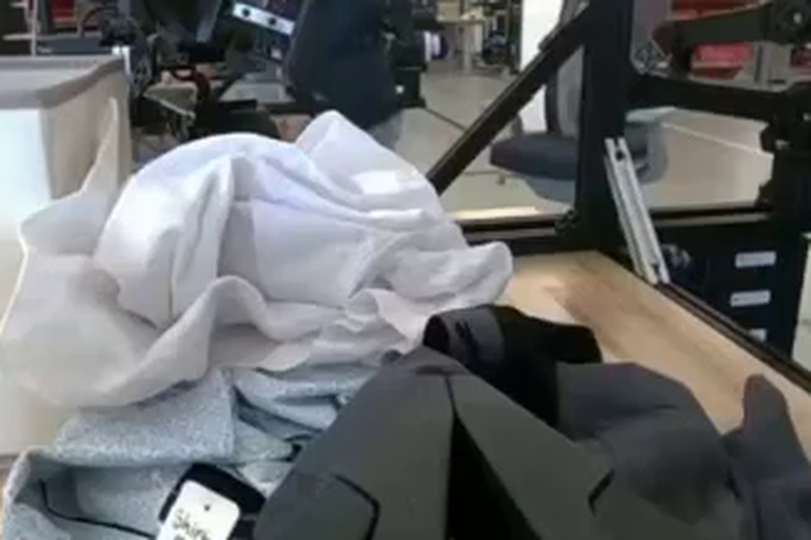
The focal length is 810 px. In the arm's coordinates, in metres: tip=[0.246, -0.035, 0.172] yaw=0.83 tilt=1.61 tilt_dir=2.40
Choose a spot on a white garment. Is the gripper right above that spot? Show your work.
White garment: at (250, 245)
Spot straight below the gripper: below the image
Gap right in the image ~ -0.083 m
Gap up in the image ~ 0.318 m
Image right, in the arm's axes = (cos(yaw), sin(yaw)) = (cos(0.83), sin(0.83)) = (0.675, 0.738)
Image up, in the arm's axes = (-sin(yaw), cos(yaw)) = (-0.738, 0.675)
Move = gap right * image right + gap up * image up = -0.083 * (0.675, 0.738) + 0.318 * (-0.738, 0.675) = (-0.291, 0.153) m
Goal = tip + move = (0.246, -0.035) + (-0.291, 0.153) = (-0.045, 0.118) m
Length of the move = sqrt((-0.291)**2 + 0.153**2) = 0.329 m
Lined up (within 0.02 m)? 0.329 >= 0.02, so no
